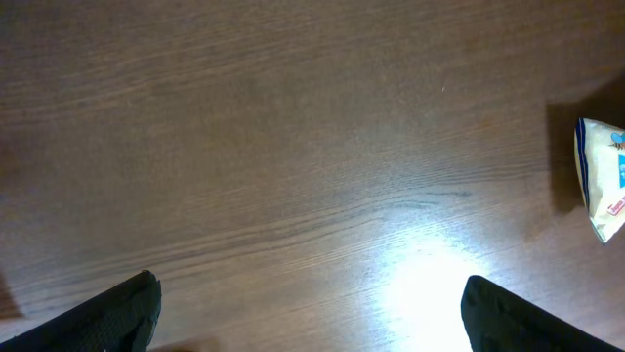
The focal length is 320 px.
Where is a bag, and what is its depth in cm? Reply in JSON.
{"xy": [600, 138], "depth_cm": 30.9}
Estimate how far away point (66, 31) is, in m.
0.262
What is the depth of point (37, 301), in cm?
29.4
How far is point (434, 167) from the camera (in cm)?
32.7
